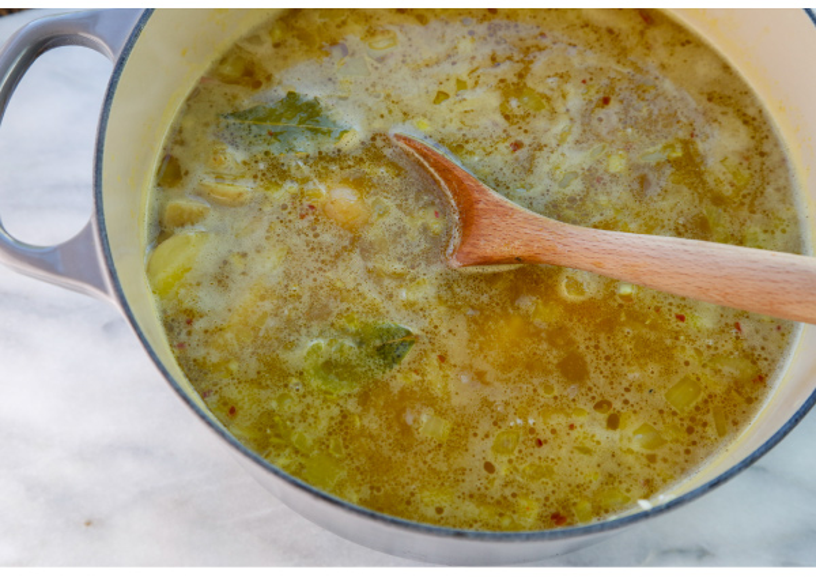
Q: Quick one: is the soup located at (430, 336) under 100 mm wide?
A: nope
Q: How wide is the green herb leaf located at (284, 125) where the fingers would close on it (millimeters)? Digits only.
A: 21
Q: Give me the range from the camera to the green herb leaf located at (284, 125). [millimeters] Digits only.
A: 448
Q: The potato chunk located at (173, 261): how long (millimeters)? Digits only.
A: 26
